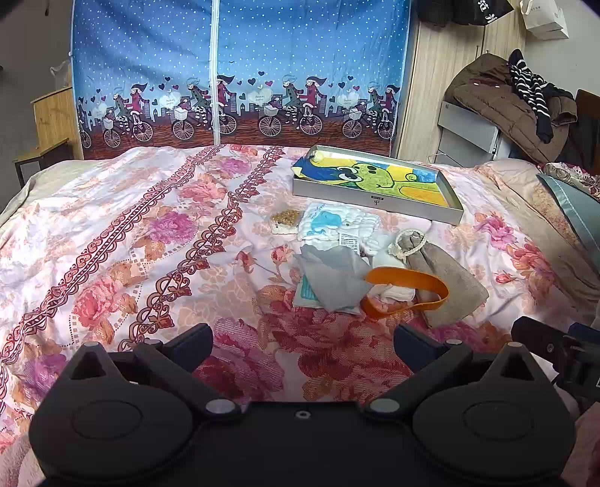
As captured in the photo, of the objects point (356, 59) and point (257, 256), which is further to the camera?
point (356, 59)

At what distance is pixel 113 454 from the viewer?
3.5cm

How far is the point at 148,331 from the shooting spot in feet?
0.90

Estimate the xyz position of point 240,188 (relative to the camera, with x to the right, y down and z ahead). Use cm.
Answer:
(-13.1, -14.5, 56.3)

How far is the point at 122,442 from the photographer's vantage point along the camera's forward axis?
3.9 centimetres

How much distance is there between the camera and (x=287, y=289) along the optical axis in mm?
354

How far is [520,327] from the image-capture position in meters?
0.18

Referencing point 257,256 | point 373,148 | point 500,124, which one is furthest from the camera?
point 373,148

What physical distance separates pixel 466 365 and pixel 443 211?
489mm

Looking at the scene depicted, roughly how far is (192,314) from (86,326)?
14.8 cm

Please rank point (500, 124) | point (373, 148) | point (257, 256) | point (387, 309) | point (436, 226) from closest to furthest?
point (387, 309)
point (257, 256)
point (436, 226)
point (500, 124)
point (373, 148)

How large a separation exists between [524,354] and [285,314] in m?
0.27

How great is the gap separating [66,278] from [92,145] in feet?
3.87

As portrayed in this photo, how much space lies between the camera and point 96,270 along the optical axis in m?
0.34

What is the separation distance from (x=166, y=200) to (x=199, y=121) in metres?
0.79

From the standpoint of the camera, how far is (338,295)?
0.704 feet

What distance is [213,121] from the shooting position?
1093 mm

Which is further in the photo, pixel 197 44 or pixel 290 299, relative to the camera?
pixel 197 44

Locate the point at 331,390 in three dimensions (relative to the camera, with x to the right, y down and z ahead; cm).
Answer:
(2.6, 12.5, 24.2)

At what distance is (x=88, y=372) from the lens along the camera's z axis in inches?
2.66

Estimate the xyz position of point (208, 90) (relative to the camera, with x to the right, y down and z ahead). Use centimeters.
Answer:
(-40.8, -72.3, 100.1)

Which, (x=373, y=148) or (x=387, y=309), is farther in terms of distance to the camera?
(x=373, y=148)

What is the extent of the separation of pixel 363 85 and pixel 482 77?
61.7 cm
